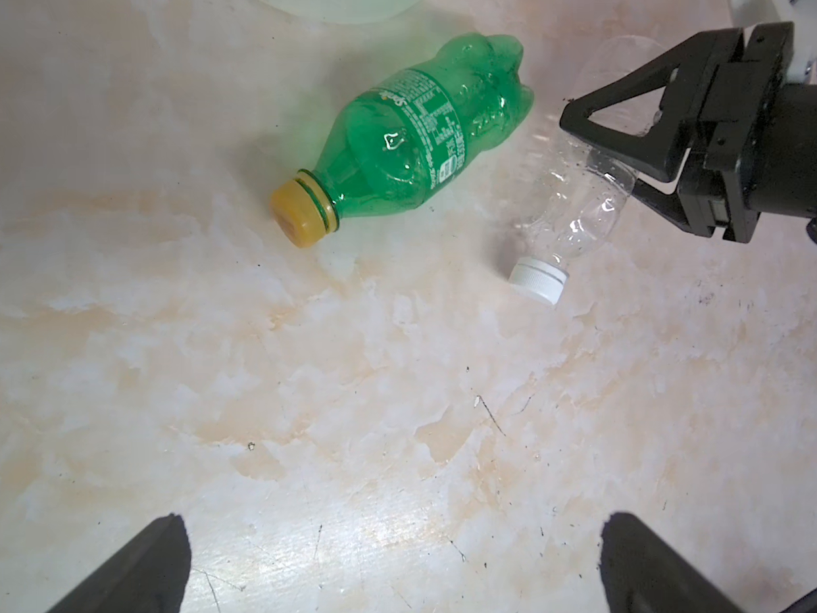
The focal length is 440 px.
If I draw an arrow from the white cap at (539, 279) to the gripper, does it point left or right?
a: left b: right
a: left

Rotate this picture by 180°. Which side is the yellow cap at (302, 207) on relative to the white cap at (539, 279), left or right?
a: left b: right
b: right

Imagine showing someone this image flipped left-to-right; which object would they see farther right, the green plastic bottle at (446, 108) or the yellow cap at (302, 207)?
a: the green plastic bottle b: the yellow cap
b: the yellow cap

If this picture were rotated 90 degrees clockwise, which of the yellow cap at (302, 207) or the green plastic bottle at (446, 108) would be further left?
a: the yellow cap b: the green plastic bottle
a: the yellow cap

